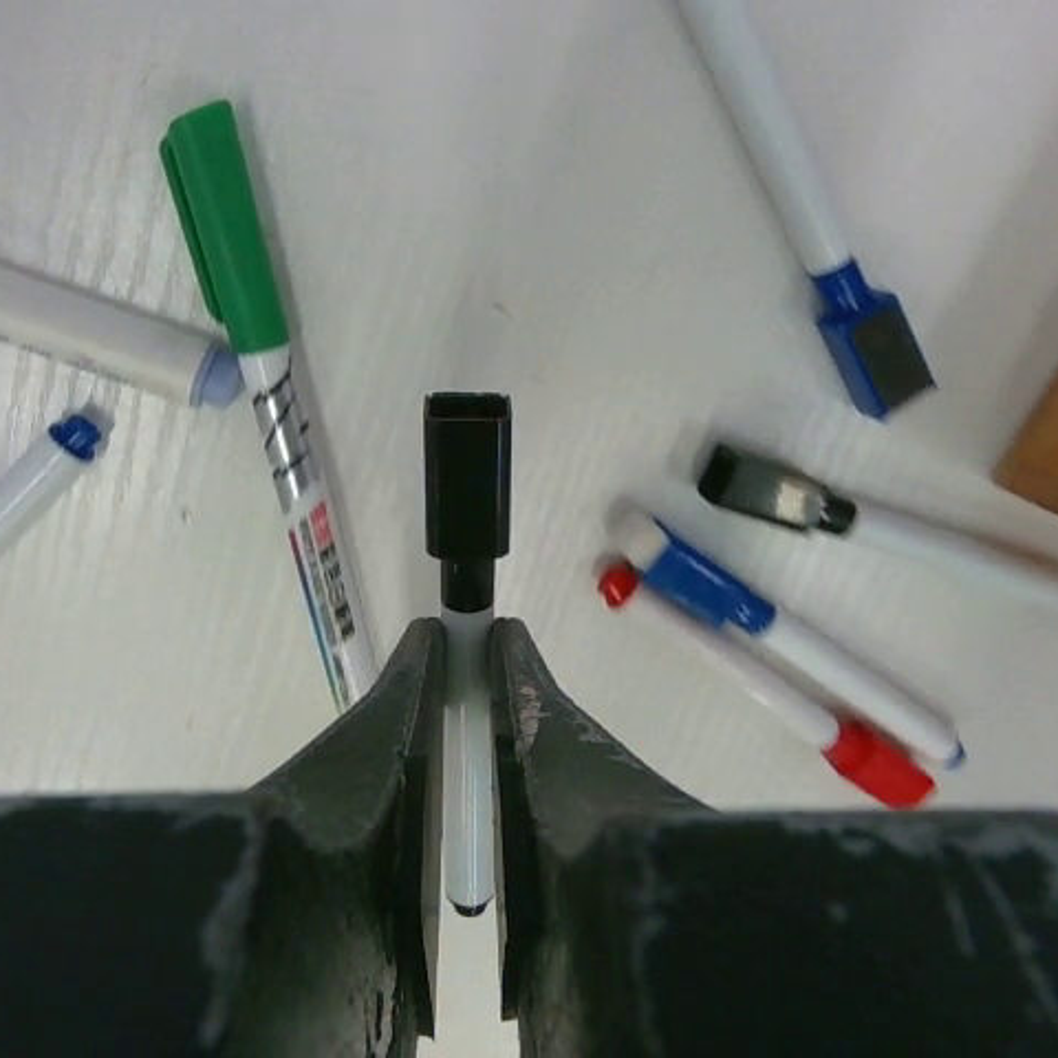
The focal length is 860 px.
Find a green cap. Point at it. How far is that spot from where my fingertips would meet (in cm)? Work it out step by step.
Where the fingertips would meet: at (466, 638), depth ~ 14.9 cm
Green cap: at (206, 164), depth ~ 14.3 cm
Ahead = object depth - fingertip depth = 14.3 - 14.9 = -0.6 cm
Right of the fingertips ~ -4.4 cm
Down from the fingertips ~ -8.0 cm
Total distance = sqrt(ahead**2 + right**2 + down**2) = sqrt((-0.6)**2 + (-4.4)**2 + (-8.0)**2) = 9.1 cm
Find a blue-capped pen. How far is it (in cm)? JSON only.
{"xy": [675, 571], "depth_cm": 18.0}
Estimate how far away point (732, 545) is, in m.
0.19
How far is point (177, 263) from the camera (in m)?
0.16
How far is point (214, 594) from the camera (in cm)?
18.0
